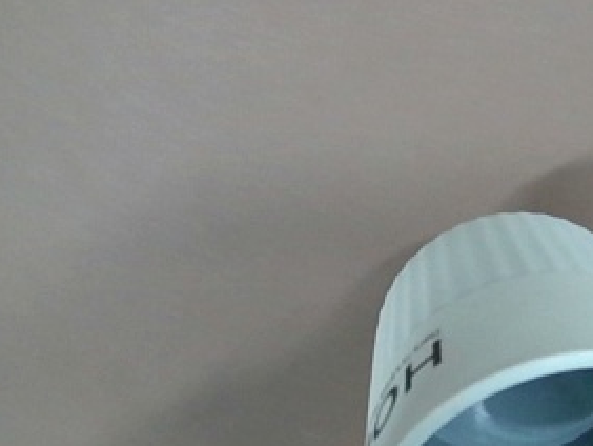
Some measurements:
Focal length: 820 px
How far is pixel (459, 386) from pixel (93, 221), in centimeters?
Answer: Approximately 18.6 centimeters.
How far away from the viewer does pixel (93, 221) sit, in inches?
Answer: Approximately 11.3 inches.
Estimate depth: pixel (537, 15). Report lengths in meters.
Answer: Approximately 0.232 meters.
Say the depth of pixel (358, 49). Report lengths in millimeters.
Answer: Approximately 249 millimeters.
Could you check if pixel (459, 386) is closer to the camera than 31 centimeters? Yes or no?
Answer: Yes.
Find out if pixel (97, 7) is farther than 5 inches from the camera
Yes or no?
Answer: Yes.
